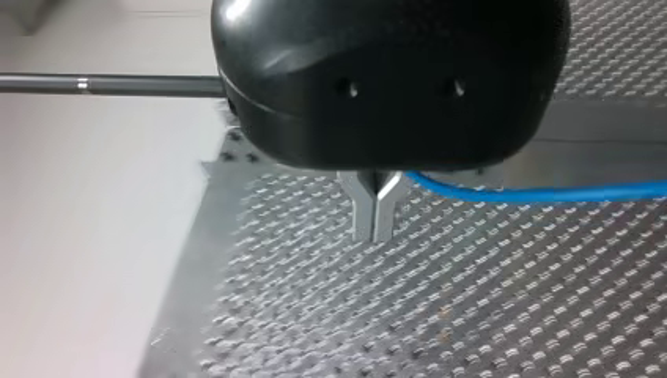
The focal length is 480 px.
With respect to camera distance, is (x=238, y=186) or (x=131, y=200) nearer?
(x=238, y=186)

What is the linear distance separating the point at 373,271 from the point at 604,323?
0.190m

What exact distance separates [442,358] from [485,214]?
14.3 cm

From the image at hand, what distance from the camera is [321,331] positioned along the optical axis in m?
0.406

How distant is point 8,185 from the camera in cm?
107.8

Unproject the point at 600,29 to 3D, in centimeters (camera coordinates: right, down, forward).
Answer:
(31.6, -21.1, 58.0)

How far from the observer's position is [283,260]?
44.9 cm

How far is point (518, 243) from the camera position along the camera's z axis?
16.90 inches

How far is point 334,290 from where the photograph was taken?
42.6 centimetres

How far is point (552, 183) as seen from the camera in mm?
461

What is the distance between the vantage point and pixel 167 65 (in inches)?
59.39

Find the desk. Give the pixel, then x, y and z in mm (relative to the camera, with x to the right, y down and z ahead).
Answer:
(472,300), at (113, 81, 404)

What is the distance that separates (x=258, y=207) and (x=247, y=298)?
100mm

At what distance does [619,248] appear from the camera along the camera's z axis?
0.415 metres

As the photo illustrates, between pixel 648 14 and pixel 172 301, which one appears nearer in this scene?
pixel 172 301

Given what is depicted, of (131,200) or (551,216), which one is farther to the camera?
(131,200)

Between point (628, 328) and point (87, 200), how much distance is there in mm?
1003

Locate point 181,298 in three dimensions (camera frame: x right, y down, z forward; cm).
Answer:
(-14.4, 8.7, 44.0)
